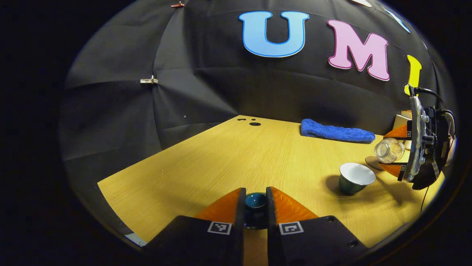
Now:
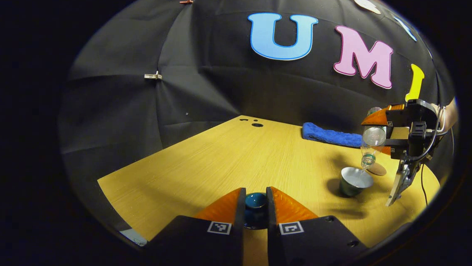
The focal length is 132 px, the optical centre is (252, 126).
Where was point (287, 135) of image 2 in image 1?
[285, 133]
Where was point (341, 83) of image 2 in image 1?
[337, 77]
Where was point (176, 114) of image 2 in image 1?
[173, 117]
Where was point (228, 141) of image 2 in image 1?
[225, 141]
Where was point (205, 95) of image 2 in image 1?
[202, 96]
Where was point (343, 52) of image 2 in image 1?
[337, 46]
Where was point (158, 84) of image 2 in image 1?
[155, 89]
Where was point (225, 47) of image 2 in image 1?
[218, 48]
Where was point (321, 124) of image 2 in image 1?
[320, 120]
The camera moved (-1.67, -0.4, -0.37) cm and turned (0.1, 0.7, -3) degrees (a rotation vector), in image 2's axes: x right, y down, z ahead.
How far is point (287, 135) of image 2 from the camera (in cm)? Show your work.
In image 1: (285, 133)
Lens distortion: small
Without the rotation = (285, 133) rotated by (-0.1, -0.7, 3) degrees = (283, 135)
Disparity in x = 283 - 287 = -4 px, too small to triangulate
Estimated depth: about 51.5 cm
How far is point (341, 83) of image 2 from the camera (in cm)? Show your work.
In image 1: (337, 77)
Lens distortion: too large to triangulate
Estimated depth: about 48.8 cm
